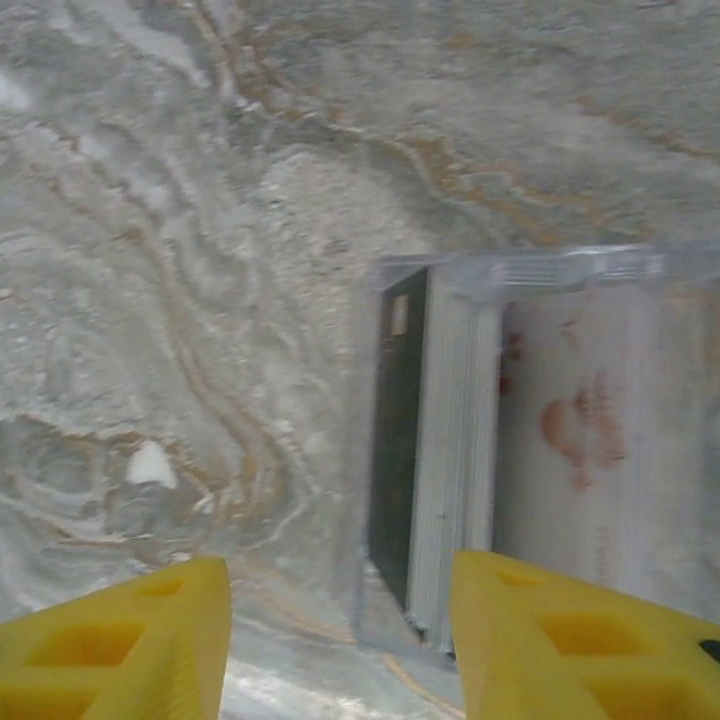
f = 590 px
If the goal is to get the small white fleck at <149, 465> farther from the photo's vertical midline, should I tap its right or left side? right
Of the two upright gridlines in a rule-of-thirds overlay, which one, left or right, is more distant from the small white fleck at <149, 465>? right
A robot ignoring depth compares the image sizes of the credit cards at <429, 450> and the small white fleck at <149, 465>. Would it underestimate or overestimate the true size of the small white fleck at <149, 465> relative to the credit cards at <429, 450>? underestimate
